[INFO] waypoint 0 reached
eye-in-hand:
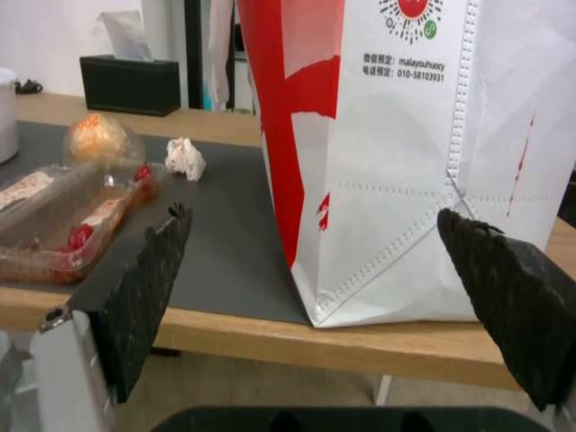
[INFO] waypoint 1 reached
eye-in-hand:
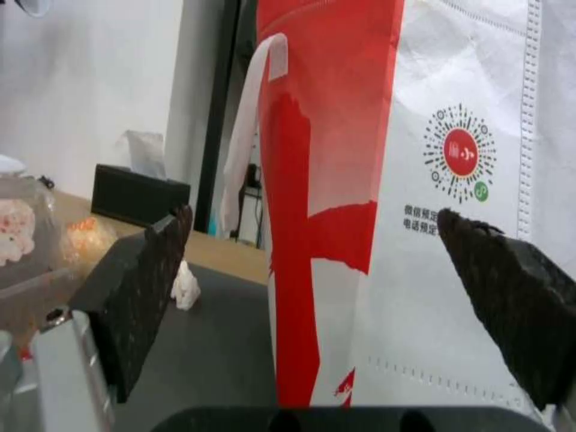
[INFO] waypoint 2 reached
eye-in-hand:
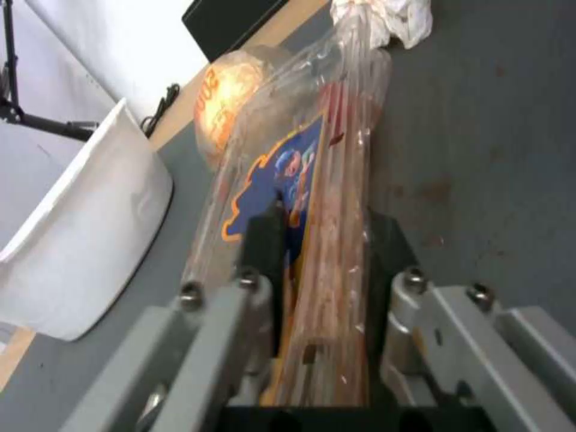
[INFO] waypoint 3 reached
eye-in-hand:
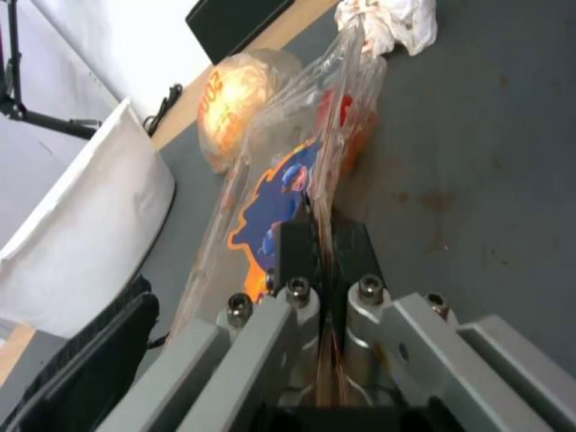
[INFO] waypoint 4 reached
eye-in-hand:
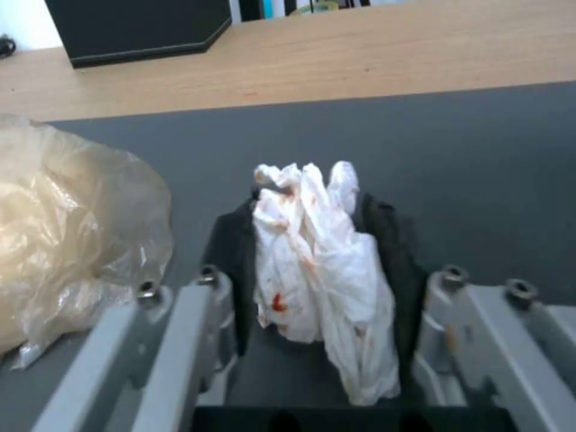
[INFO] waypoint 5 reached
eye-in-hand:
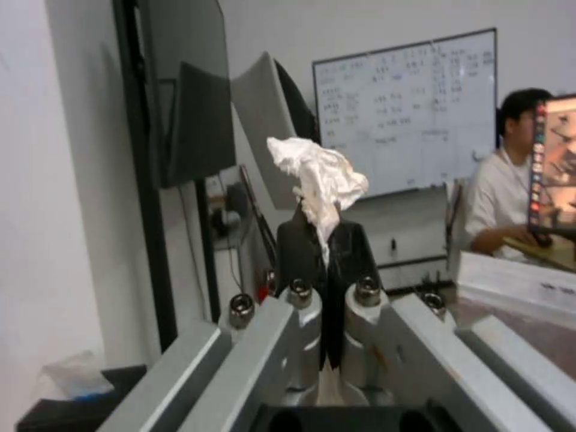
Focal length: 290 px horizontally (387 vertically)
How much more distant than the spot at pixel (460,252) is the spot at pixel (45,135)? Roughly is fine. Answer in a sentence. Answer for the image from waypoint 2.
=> My estimate is 875 millimetres.
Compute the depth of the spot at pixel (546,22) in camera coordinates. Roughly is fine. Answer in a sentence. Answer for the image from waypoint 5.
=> It's about 2662 millimetres away.
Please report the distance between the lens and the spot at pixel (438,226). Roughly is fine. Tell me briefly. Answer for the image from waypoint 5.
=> Somewhere near 2947 millimetres.
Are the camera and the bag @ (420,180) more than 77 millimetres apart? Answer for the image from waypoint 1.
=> Yes
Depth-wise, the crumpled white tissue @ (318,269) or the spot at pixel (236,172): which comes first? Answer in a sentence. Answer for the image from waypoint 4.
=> The crumpled white tissue @ (318,269) is closer.
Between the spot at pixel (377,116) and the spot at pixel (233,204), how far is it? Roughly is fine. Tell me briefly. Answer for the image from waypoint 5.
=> About 1428 millimetres, straight-line.
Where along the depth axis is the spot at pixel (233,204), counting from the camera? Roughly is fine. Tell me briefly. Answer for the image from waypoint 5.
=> Depth: 2395 millimetres.
